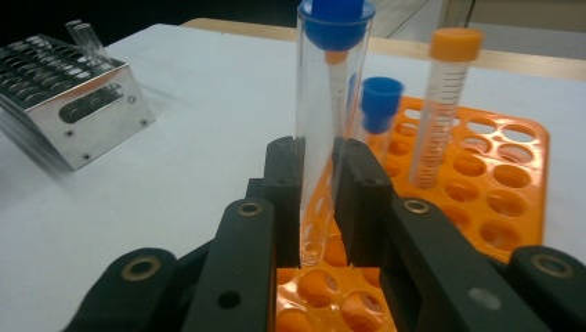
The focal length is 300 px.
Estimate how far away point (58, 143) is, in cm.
28.8
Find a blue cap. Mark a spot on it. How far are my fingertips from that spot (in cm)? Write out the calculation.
Where the fingertips would meet: pixel (316, 183), depth ≈ 11.2 cm
Blue cap: pixel (382, 87), depth ≈ 11.9 cm
Ahead = object depth - fingertip depth = 11.9 - 11.2 = 0.7 cm
Right of the fingertips ≈ 2.7 cm
Down from the fingertips ≈ -3.7 cm
Total distance = √(ahead² + right² + down²) = √(0.7² + 2.7² + (-3.7)²) = 4.6 cm
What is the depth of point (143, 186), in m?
0.281
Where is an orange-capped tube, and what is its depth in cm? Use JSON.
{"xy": [456, 42], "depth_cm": 13.0}
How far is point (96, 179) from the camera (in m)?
0.297
